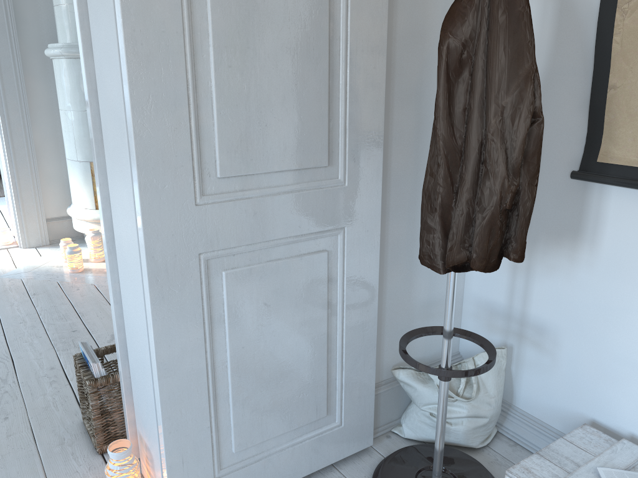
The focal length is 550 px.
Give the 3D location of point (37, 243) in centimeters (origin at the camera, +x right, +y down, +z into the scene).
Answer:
(-199, -4, 391)

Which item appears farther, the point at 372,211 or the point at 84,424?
the point at 84,424

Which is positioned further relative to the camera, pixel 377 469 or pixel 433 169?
pixel 377 469

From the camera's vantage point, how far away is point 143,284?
1243mm

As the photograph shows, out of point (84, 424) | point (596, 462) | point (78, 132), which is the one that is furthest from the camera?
point (78, 132)

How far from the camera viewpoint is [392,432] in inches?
74.0

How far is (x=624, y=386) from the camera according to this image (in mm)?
1542

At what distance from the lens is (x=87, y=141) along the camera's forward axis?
3.49 m

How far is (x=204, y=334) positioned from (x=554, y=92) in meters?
1.17

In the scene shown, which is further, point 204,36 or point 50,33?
point 50,33

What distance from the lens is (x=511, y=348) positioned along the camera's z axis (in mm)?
1847

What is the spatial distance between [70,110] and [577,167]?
120 inches

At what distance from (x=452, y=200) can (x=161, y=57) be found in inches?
27.3

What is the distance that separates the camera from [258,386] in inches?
57.4

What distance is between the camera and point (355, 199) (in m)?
1.48

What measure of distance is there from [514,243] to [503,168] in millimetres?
177

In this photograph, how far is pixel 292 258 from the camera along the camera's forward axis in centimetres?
142

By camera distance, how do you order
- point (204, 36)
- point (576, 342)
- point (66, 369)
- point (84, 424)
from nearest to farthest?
point (204, 36) < point (576, 342) < point (84, 424) < point (66, 369)

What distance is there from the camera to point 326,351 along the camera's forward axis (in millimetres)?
1563

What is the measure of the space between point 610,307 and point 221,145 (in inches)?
45.0

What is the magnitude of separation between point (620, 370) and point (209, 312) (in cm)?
114

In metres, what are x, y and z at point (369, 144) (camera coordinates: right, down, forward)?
(0.13, -0.28, 1.46)

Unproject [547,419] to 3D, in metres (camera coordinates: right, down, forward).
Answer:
(0.73, 0.55, 1.78)
